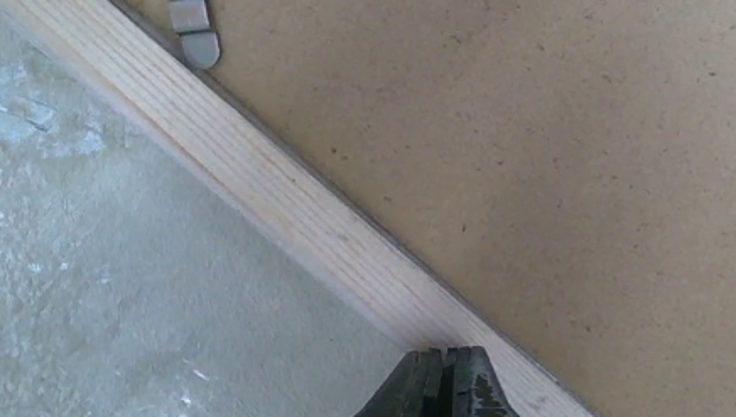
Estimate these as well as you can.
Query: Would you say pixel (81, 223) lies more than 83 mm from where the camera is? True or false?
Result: True
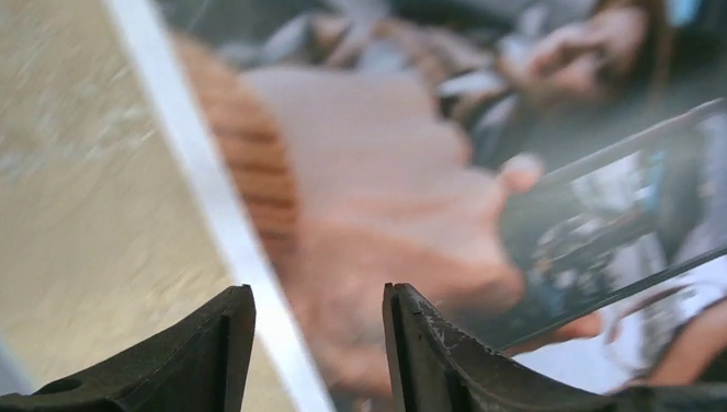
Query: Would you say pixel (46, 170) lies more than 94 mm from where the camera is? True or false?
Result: True
